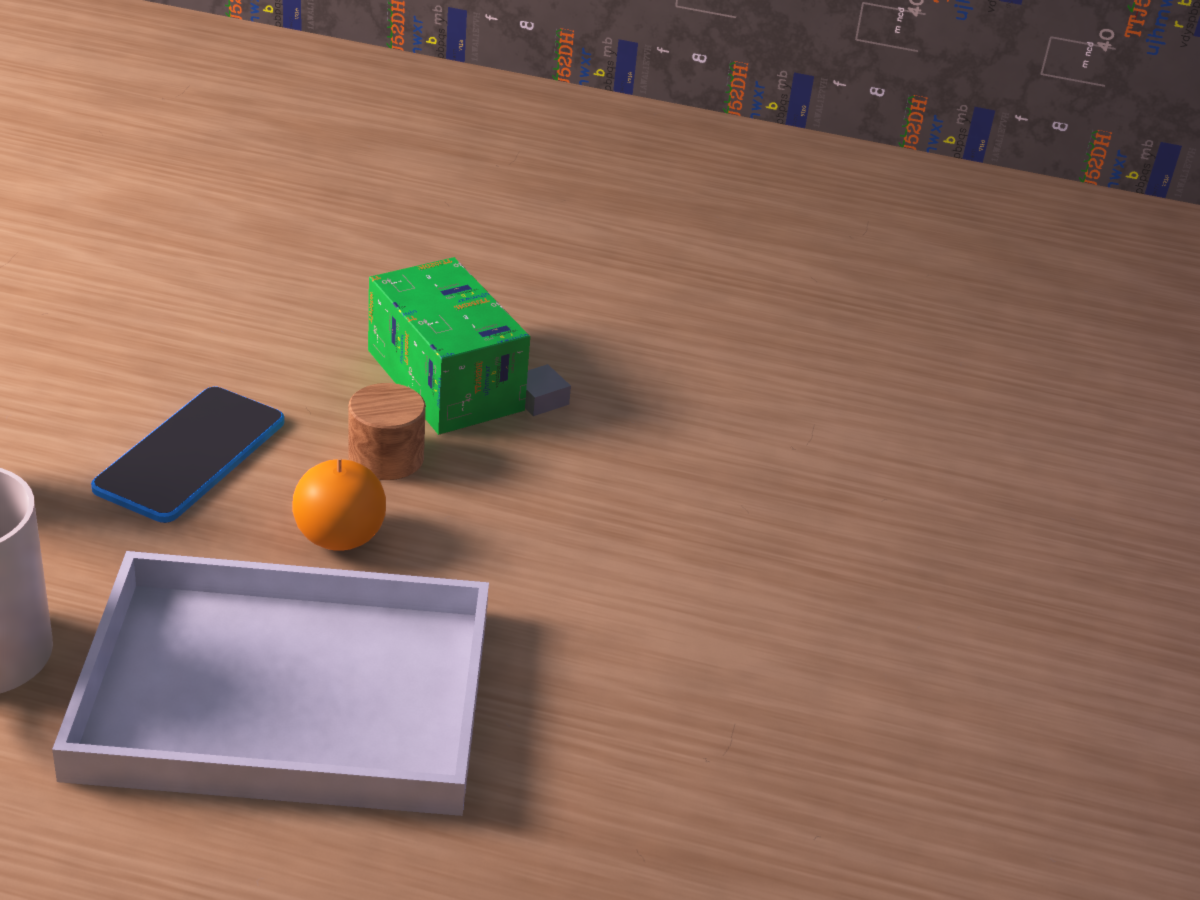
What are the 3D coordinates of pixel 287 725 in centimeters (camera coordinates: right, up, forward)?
(-18.5, -16.3, 105.4)

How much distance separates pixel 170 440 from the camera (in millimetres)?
1251

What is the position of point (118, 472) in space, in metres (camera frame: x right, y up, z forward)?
(-0.329, -0.015, 1.218)

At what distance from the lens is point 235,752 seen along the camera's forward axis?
3.391 ft

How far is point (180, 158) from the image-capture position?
1585 millimetres

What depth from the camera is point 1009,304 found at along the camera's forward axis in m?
1.512

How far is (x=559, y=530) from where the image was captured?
1223mm

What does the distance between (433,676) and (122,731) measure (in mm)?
187

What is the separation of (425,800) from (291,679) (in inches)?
5.15

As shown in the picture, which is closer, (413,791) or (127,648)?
(413,791)

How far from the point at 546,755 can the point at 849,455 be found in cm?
38.4

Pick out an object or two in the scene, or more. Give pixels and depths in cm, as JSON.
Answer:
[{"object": "tray", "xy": [279, 685], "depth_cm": 107.9}, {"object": "block", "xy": [545, 390], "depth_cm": 132.3}]

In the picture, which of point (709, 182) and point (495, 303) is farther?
point (709, 182)

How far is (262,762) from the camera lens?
3.275ft

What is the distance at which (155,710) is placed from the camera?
1054mm

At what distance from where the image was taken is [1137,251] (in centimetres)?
160.4

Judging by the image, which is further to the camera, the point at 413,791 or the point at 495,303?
the point at 495,303

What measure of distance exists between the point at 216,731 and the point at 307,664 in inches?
2.96
